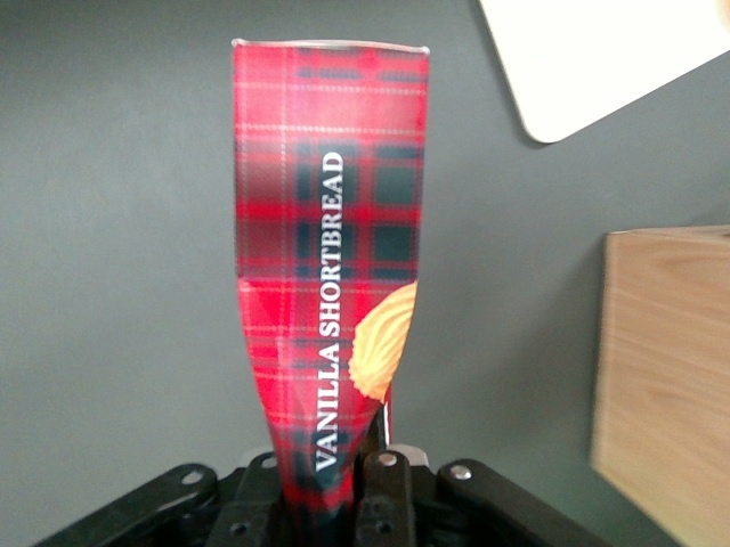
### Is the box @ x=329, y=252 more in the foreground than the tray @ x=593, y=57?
yes

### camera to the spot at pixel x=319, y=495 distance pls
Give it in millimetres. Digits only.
103

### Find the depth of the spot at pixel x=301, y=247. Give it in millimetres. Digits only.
97

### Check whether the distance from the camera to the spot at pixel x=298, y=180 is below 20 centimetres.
yes

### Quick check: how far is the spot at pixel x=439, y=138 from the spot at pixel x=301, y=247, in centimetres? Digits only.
45.7

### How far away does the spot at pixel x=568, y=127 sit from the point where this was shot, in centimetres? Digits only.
53.9

